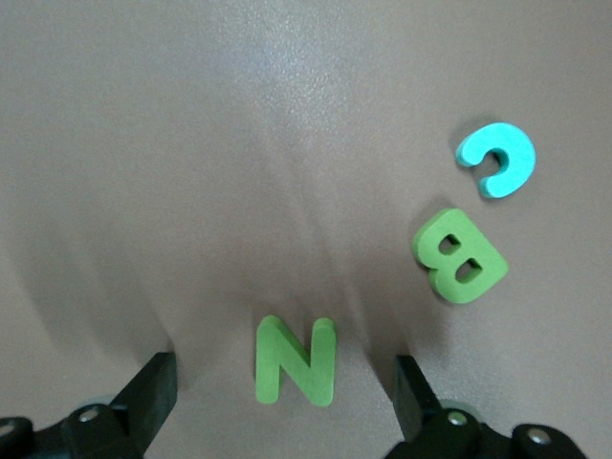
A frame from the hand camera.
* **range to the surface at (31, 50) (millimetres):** 135
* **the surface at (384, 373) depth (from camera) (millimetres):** 144
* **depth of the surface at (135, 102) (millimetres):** 136
